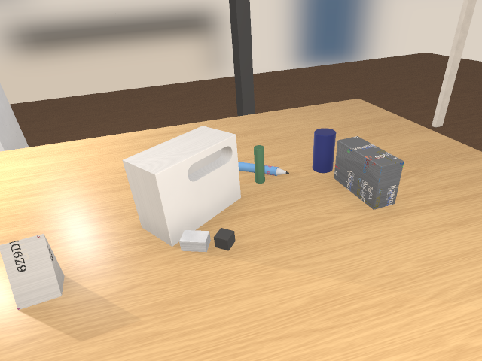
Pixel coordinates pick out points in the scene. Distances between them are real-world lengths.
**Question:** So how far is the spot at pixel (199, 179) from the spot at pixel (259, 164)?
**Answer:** roughly 6.0 inches

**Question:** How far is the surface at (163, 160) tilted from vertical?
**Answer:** roughly 90°

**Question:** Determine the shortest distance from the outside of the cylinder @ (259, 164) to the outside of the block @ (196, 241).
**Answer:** roughly 6.9 inches

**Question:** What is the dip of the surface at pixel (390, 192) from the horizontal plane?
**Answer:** roughly 90°

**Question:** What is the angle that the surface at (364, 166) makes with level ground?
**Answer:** roughly 90°

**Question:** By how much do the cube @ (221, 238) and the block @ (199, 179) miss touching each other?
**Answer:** roughly 1.9 inches

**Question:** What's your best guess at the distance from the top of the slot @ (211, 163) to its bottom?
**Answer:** roughly 0.9 inches

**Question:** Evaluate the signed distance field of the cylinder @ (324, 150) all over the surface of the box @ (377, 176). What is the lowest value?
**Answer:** roughly 0.9 inches

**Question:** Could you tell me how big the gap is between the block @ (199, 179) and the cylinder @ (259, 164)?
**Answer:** roughly 2.2 inches

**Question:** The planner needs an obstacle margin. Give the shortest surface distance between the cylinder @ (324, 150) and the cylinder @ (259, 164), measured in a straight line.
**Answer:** roughly 4.1 inches

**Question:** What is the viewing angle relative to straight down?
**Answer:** roughly 60°

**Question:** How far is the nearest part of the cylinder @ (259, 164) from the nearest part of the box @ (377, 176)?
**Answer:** roughly 5.2 inches

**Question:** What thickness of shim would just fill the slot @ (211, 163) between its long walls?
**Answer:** roughly 1.1 inches

